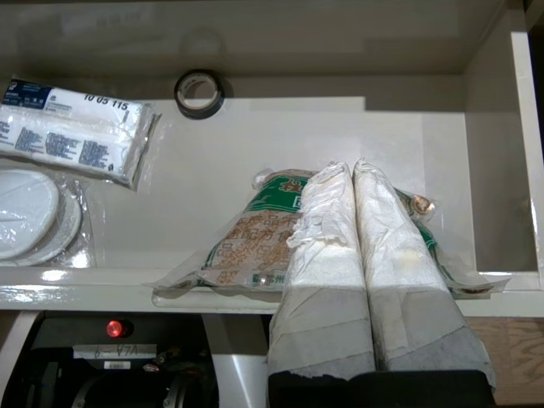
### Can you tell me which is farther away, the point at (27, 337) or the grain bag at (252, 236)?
point at (27, 337)

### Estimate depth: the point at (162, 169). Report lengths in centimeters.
54.0

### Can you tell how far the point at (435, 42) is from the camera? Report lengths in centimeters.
43.5

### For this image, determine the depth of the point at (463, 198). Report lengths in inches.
18.7

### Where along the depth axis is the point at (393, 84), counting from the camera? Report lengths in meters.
0.514

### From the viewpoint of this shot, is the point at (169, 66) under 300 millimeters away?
No

